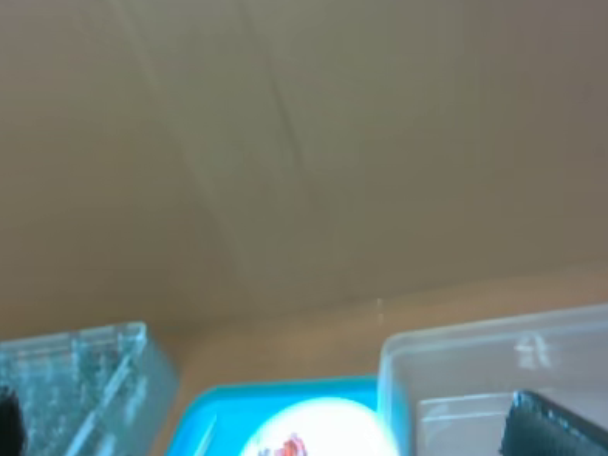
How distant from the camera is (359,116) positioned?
2.022 ft

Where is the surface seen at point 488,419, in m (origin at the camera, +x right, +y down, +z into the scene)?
(0.190, 0.200, 0.537)

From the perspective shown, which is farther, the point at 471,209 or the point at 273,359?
the point at 273,359

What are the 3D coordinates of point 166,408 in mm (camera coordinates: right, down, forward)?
(-203, 266, 719)

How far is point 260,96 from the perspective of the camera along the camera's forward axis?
0.62m

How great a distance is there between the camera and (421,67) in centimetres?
57.7

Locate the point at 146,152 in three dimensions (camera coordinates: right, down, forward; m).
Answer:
(-0.218, -0.105, 0.678)

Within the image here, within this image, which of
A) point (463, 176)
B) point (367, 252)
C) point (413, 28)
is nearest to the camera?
point (413, 28)

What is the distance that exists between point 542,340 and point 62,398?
699mm

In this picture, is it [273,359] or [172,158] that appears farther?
[273,359]

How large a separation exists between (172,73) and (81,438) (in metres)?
0.45

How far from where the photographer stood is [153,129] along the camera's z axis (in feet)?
2.16

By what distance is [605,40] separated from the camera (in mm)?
543

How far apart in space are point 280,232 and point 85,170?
0.30m

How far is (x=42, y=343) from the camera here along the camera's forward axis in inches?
31.73

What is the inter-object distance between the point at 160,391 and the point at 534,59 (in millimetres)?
642

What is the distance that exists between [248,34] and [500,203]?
37.5 centimetres

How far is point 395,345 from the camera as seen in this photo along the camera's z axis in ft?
1.78

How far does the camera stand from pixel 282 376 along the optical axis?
0.71 m

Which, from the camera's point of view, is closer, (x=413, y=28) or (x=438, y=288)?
(x=413, y=28)

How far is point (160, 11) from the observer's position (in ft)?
1.89

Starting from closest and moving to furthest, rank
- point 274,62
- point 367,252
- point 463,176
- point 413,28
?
point 413,28 < point 274,62 < point 463,176 < point 367,252

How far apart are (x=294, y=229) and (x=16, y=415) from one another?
630 mm
